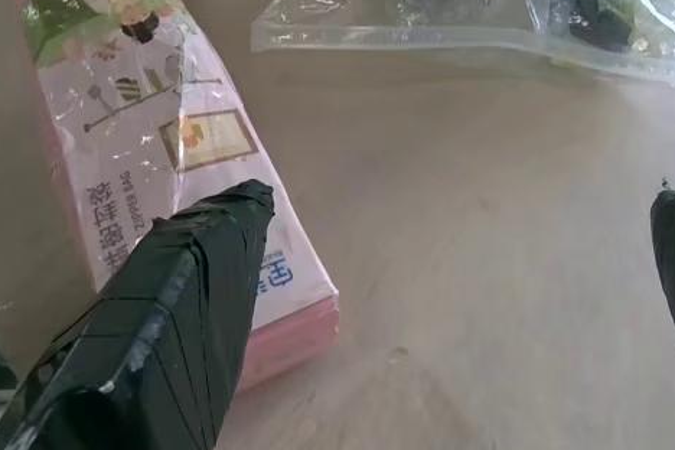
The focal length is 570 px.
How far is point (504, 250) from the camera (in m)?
0.214
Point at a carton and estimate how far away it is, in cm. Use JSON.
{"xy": [136, 61], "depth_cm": 19.3}
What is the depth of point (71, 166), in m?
0.170
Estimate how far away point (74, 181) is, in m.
0.168
